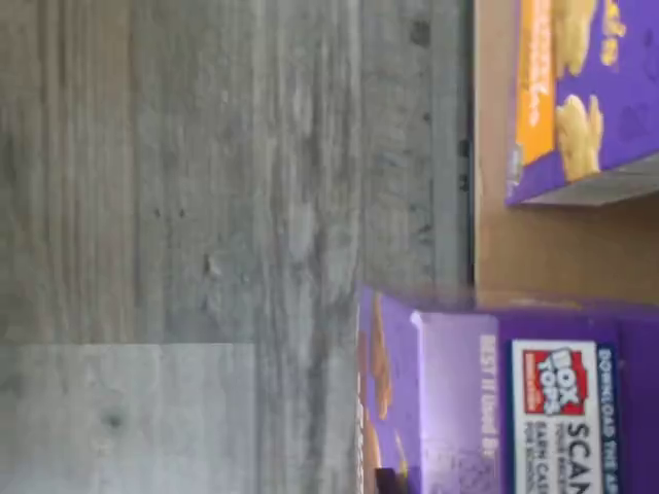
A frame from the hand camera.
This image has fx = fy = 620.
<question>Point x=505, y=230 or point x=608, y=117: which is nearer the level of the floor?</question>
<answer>Point x=505, y=230</answer>
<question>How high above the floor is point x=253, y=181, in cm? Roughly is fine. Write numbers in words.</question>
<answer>Zero centimetres</answer>
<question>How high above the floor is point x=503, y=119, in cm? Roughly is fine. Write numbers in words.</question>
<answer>Seven centimetres</answer>
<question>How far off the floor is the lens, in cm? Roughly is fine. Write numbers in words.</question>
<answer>Forty-two centimetres</answer>
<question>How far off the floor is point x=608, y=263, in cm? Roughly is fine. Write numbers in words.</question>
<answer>Seven centimetres</answer>
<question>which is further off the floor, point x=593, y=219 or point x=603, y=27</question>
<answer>Point x=603, y=27</answer>
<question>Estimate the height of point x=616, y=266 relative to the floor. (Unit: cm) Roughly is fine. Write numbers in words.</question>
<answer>Seven centimetres</answer>
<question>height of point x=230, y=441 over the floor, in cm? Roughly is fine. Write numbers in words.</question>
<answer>Zero centimetres</answer>
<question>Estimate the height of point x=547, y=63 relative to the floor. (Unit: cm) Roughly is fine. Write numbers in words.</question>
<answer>Fourteen centimetres</answer>
